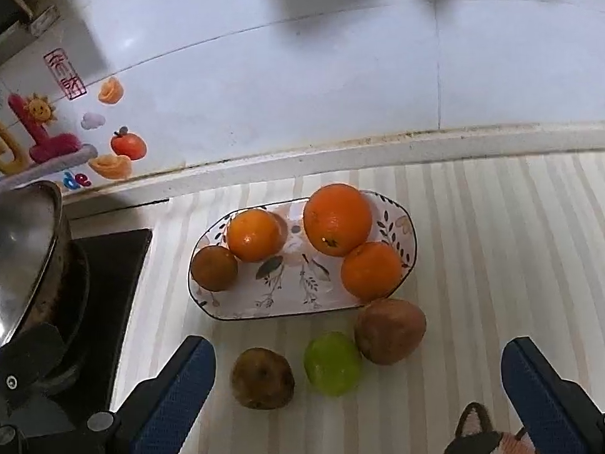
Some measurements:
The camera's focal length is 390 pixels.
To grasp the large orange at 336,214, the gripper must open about 7.5 cm.
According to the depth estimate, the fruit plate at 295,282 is 44.7 cm from the camera.
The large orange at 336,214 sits 40.4 cm from the camera.
